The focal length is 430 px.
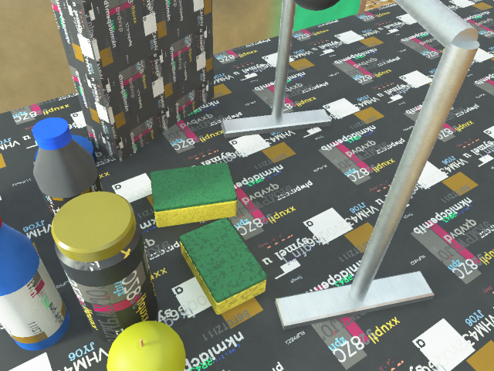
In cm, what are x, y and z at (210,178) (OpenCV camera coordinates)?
(-4.3, -0.8, 51.0)

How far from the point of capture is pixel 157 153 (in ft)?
1.93

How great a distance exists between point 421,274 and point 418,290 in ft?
0.07

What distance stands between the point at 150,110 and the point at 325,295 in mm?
327

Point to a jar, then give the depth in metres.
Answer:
(105, 262), 0.312 metres

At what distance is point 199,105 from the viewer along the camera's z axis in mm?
663

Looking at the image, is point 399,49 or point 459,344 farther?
point 399,49

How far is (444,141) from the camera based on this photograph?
0.63 meters

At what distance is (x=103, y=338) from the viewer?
0.39 m

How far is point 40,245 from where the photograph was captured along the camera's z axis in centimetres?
47.7

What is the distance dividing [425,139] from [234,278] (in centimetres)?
22.7

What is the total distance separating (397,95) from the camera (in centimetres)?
70.9

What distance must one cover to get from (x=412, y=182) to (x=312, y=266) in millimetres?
192

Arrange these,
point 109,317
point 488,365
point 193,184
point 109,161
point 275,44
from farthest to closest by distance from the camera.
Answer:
1. point 275,44
2. point 109,161
3. point 193,184
4. point 488,365
5. point 109,317

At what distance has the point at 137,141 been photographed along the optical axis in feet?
1.92

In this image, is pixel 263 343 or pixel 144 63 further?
pixel 144 63

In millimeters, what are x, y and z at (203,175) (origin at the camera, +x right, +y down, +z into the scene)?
(-52, -12, 514)

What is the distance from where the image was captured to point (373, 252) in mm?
370
